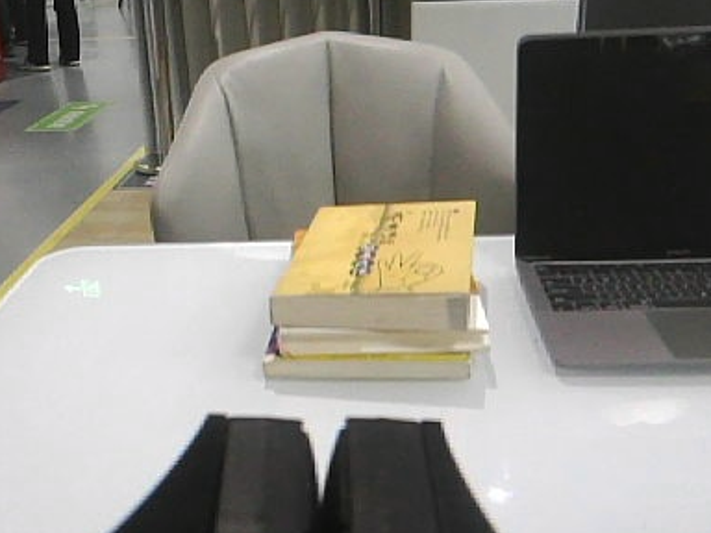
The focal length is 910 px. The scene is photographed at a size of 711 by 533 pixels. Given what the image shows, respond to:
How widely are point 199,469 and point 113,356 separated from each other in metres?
0.64

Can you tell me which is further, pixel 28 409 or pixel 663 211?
pixel 663 211

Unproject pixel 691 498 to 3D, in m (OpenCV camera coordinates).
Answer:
(0.192, 0.133, 0.529)

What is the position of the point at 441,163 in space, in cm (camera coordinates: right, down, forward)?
(11.0, -13.1, 116.9)

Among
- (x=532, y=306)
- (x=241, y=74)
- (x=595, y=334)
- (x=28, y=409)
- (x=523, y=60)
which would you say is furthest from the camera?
(x=241, y=74)

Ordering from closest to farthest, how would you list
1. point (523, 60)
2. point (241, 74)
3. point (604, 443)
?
1. point (604, 443)
2. point (523, 60)
3. point (241, 74)

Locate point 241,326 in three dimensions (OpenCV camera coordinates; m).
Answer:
(-0.096, 0.050, 0.757)

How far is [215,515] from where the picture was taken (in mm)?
92

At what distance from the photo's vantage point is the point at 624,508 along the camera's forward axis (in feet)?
1.71

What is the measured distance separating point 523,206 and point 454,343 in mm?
228

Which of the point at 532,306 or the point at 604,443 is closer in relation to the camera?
the point at 604,443

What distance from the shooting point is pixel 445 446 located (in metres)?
0.11

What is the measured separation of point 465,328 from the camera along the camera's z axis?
2.143 feet

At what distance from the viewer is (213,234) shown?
3.716 ft

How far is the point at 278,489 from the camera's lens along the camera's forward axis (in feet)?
0.32

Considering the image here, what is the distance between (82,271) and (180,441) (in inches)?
13.47

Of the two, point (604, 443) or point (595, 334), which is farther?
point (595, 334)

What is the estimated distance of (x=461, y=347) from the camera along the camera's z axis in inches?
26.09

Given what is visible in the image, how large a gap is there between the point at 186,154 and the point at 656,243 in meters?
0.57

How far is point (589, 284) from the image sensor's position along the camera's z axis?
2.606ft

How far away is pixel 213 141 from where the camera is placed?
3.741 feet

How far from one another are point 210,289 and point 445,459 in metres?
0.74

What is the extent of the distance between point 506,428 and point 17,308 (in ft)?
1.50
